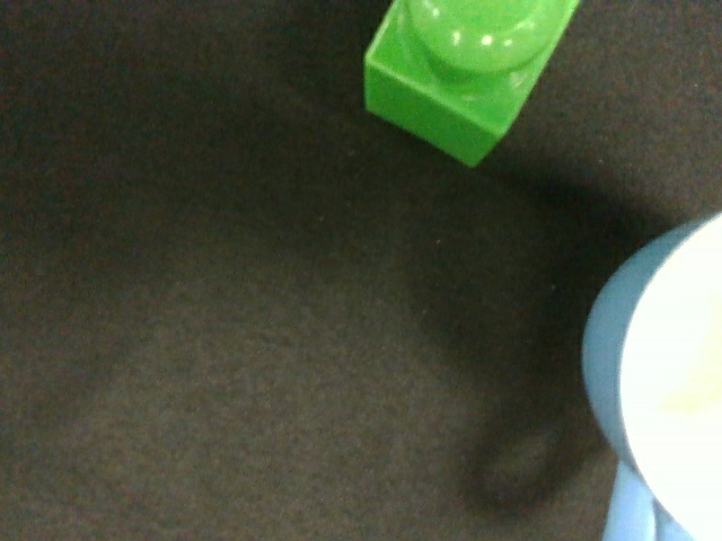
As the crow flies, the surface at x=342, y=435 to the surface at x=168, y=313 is 5 cm.
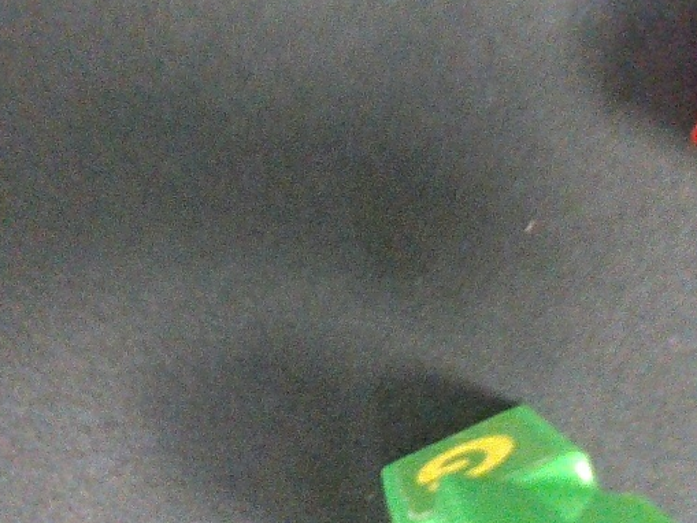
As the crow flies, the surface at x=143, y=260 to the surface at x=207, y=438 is 4 cm.
